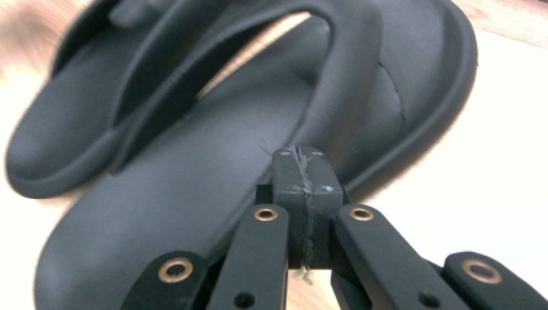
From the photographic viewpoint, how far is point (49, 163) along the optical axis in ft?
0.574

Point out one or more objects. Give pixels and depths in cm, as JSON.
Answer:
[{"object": "strap", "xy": [349, 63], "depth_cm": 13.2}]

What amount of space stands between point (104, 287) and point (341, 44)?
0.171 meters

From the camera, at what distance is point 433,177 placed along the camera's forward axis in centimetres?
14.8

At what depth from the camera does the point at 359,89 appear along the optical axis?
0.132 meters

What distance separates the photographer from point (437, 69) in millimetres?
156

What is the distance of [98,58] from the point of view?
0.202m

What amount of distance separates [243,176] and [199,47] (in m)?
0.086

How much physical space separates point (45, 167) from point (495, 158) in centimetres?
26.1

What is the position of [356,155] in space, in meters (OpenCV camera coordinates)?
(0.041, 0.000, 0.138)

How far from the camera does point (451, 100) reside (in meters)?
0.145

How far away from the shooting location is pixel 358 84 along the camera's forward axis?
131mm

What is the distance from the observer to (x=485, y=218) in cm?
13.6

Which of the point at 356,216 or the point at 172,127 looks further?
the point at 172,127

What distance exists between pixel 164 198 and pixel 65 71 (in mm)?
132

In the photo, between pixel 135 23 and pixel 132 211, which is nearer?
pixel 132 211

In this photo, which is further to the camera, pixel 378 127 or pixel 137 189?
pixel 137 189

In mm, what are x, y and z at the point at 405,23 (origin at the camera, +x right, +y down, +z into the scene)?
(84, -83, 176)
